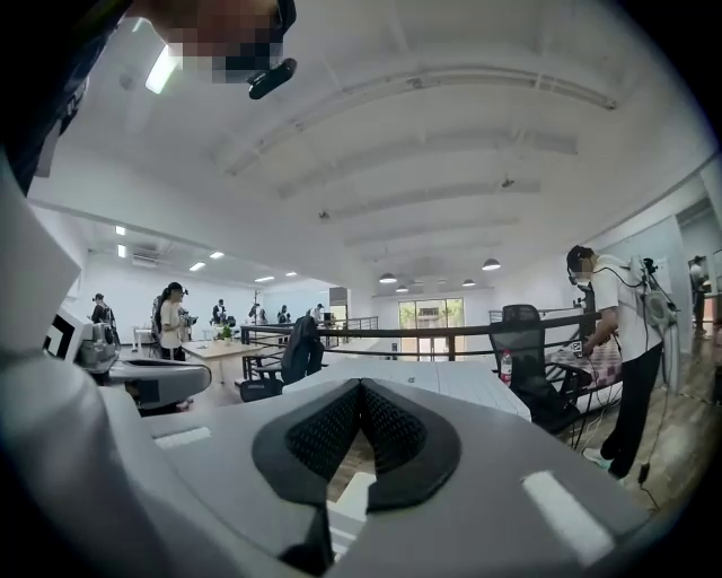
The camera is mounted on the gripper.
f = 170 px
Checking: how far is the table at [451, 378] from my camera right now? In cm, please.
approx. 89 cm
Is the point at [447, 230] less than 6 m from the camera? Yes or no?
yes
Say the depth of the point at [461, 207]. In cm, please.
approx. 341 cm
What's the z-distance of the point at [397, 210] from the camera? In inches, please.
approx. 147 in
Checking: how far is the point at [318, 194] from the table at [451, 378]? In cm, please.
approx. 362 cm
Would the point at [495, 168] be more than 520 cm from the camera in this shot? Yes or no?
no
